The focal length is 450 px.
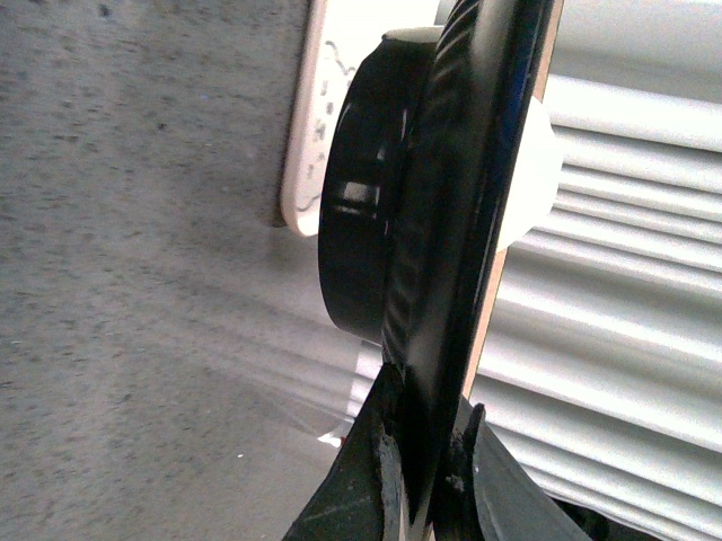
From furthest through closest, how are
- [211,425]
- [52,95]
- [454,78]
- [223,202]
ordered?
[211,425], [223,202], [52,95], [454,78]

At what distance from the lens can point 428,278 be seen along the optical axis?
0.245ft

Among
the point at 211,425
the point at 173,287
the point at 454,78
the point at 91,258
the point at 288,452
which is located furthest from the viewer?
the point at 288,452

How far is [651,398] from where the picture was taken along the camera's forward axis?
58.2 centimetres

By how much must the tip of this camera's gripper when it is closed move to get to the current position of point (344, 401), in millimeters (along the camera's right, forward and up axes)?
(-34, 592, -172)

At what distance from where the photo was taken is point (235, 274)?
262 millimetres

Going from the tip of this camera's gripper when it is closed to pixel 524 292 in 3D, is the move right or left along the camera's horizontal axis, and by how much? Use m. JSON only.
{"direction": "right", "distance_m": 0.207}

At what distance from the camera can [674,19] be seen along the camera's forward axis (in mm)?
471

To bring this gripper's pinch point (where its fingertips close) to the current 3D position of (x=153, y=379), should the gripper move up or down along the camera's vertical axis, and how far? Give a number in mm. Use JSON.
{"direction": "down", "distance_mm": 26}

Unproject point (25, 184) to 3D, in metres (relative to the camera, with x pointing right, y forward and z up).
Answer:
(-0.097, 0.129, 0.027)

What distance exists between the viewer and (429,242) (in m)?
0.075

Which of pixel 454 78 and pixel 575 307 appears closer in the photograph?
pixel 454 78

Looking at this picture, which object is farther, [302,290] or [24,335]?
[302,290]

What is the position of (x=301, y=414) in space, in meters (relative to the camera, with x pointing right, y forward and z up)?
(-0.064, 0.479, -0.148)

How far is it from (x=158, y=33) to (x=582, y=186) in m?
0.494

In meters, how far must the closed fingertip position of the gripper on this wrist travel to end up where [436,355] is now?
0.032

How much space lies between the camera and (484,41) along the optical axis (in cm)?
6.4

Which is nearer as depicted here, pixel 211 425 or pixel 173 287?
pixel 173 287

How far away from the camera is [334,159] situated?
0.115m

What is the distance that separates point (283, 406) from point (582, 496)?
1.592 feet

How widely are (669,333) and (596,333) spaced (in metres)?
0.083

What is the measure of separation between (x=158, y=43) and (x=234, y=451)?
0.269m

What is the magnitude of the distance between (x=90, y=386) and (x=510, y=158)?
17.9 centimetres

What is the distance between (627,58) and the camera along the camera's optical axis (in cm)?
51.2

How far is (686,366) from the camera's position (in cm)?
56.2

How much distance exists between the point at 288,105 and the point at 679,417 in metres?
0.622

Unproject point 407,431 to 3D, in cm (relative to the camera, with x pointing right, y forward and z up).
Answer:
(0.8, 7.9, -2.7)
